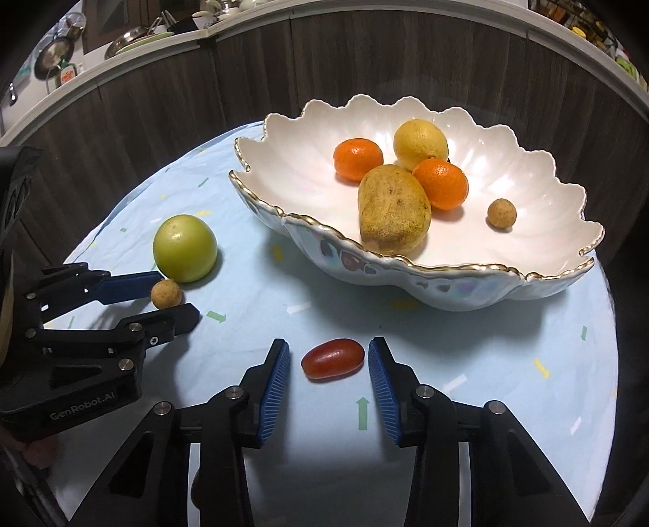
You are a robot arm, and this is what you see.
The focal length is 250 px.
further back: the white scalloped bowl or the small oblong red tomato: The small oblong red tomato.
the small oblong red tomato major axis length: 3.1 cm.
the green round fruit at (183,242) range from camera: 13.8 cm.
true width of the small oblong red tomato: 1.7 cm.
